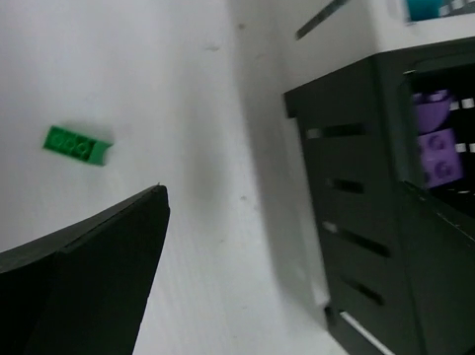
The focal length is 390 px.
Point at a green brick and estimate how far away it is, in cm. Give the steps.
Pixel: (67, 143)
Edge pixels: (47, 136), (103, 154)
Size in pixels = √((103 - 47)² + (154 - 136)²) = 59 px
Real size ≈ 3.5 cm
Depth = focal length · real size / size in pixels = 390 · 3.5 / 59 = 23.1 cm
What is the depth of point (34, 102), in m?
0.239
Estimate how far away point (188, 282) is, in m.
0.267
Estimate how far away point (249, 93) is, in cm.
28.4
